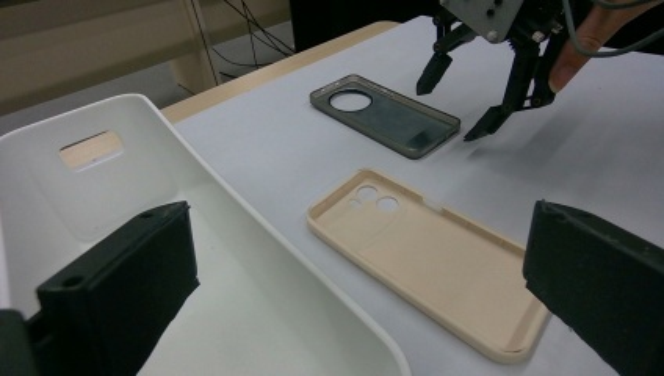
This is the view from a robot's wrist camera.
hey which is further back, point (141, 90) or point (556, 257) Point (141, 90)
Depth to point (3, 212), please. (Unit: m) About 0.200 metres
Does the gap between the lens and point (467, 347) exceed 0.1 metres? Yes
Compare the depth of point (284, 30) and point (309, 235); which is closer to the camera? Point (309, 235)
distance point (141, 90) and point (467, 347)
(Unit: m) About 2.365 metres
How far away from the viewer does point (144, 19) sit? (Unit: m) About 1.408 metres
